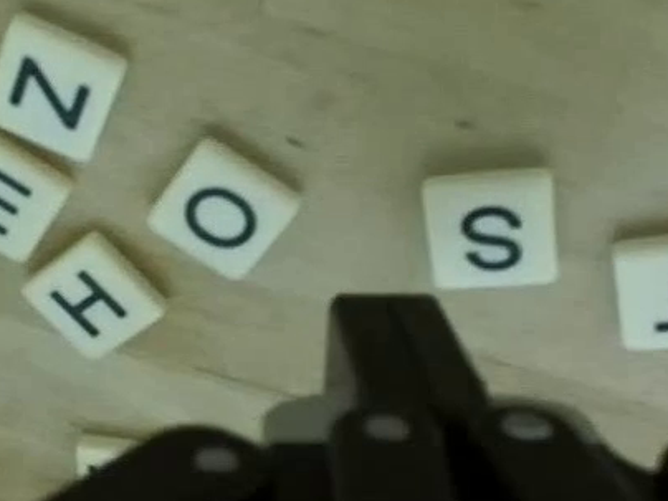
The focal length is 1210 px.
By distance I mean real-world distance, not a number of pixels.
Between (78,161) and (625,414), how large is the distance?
0.099 m

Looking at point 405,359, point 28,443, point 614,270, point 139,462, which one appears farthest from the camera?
point 28,443

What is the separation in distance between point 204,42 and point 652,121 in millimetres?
65

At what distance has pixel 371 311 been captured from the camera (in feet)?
0.533

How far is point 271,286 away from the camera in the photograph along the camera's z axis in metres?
0.202

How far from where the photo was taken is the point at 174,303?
0.678 feet

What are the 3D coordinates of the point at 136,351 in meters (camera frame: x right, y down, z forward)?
(-0.035, 0.018, 0.213)

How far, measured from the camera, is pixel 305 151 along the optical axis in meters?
0.188

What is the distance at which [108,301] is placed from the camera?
0.202m

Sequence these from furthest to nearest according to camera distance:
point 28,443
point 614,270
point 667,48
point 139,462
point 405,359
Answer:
point 28,443
point 614,270
point 667,48
point 405,359
point 139,462

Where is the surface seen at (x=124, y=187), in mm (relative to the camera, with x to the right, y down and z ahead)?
(-34, -10, 195)

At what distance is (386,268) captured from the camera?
19.8 cm

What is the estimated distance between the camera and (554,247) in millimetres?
192

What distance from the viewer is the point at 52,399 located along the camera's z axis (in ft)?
0.726

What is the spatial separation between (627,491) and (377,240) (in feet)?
0.263

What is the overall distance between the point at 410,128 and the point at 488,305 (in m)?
0.034

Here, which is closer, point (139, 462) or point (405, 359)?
point (139, 462)

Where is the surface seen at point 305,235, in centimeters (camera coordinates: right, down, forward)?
(-0.5, -0.2, 19.6)

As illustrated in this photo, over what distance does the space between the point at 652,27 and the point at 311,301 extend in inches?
2.67

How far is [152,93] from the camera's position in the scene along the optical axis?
18.5cm

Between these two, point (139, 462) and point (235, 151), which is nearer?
point (139, 462)

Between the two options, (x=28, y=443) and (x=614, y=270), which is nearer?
(x=614, y=270)
